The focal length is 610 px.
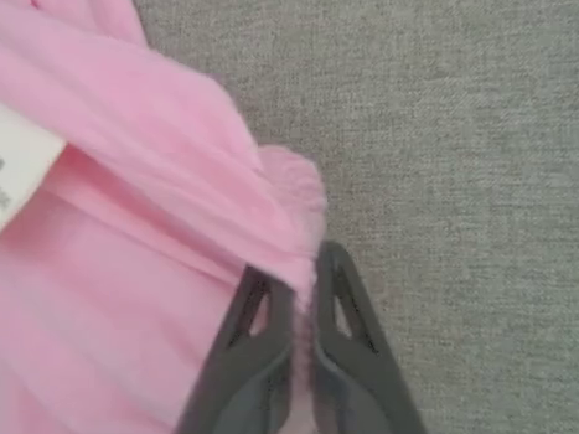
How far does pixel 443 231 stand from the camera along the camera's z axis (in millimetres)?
152

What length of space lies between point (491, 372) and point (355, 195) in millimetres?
54

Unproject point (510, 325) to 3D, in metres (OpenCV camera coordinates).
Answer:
(0.051, 0.025, 0.144)

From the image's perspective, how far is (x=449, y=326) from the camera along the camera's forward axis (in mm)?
149

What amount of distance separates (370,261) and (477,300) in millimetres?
28

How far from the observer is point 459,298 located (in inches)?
5.85

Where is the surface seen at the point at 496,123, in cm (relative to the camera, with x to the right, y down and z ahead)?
(5.1, -2.3, 15.1)

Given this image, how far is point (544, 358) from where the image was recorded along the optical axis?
0.14 m

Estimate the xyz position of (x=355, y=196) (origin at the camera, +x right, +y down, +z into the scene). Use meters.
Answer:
(0.018, -0.005, 0.161)

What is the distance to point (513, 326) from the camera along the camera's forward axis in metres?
0.14

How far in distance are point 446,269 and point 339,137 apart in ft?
0.15

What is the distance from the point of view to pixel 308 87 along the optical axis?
17.1 centimetres

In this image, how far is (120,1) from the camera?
197mm

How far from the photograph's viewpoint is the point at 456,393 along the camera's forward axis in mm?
147

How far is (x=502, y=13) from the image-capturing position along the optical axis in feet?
0.51
